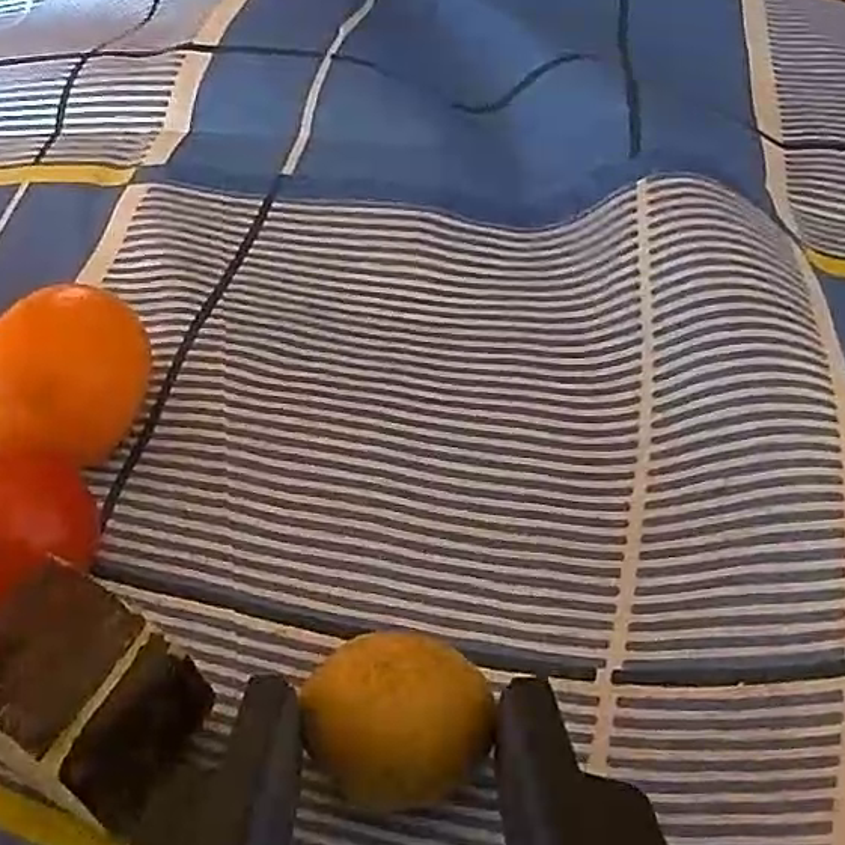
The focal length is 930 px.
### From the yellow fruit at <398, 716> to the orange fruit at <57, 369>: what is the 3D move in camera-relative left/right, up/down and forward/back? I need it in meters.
0.061 to the left, 0.050 up, 0.041 forward

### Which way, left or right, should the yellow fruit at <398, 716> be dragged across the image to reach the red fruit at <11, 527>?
left

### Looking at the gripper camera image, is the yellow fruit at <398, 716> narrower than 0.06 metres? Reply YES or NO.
YES.

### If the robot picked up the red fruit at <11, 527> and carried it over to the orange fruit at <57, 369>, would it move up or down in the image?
up

